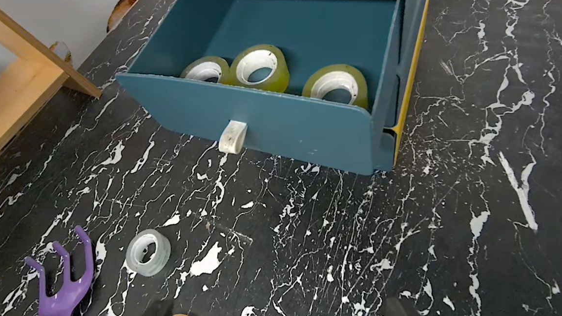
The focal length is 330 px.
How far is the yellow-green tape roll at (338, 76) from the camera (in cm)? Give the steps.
True size ≈ 4.3 cm
Opposite edges: (310, 77), (367, 89)
Size in pixels = √((367 - 310)² + (89 - 77)²) = 58 px
Distance from the camera = focal length · true size / size in pixels = 330 · 4.3 / 58 = 24.5 cm
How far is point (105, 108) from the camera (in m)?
0.573
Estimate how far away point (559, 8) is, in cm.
43.7
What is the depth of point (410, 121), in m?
0.404
